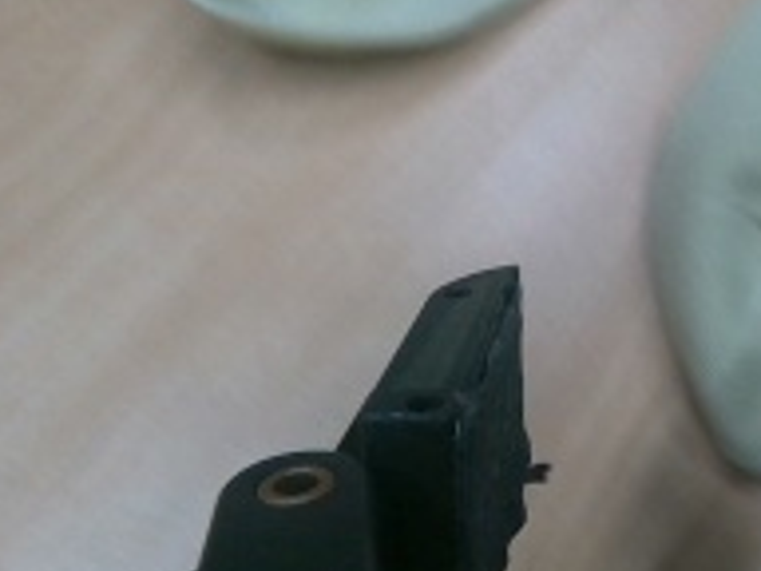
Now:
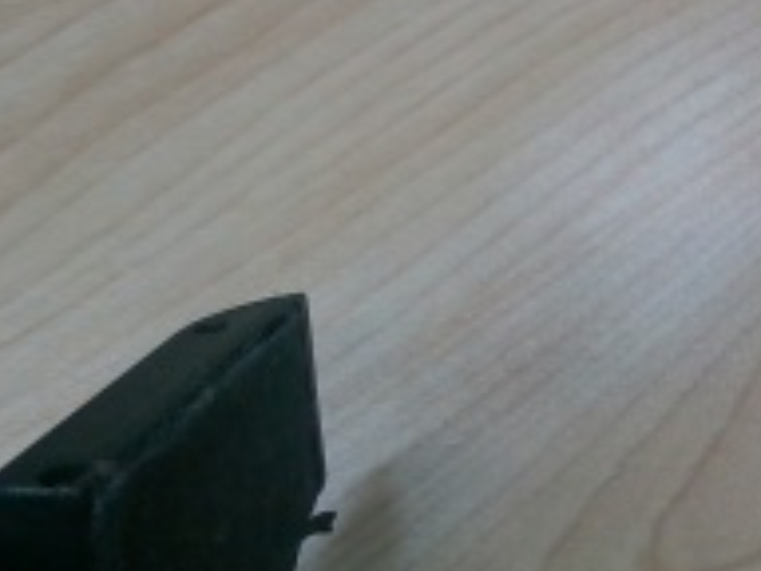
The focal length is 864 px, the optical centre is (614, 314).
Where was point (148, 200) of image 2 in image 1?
out of view
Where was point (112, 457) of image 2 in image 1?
on the gripper
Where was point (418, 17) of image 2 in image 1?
out of view
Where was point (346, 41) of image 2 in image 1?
out of view
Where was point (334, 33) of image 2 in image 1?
out of view
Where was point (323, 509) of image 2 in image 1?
on the gripper
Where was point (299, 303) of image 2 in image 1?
on the gripper
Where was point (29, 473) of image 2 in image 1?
on the gripper
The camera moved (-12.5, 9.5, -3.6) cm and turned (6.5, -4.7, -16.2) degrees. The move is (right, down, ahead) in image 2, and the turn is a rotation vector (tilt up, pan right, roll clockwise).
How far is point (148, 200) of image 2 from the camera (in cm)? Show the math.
Match in image 1: out of view, so can't triangulate
Depth by eye ≈ 12.6 cm
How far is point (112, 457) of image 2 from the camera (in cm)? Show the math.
Match in image 1: it moves with the camera, so can't triangulate
Depth by eye ≈ 6.2 cm
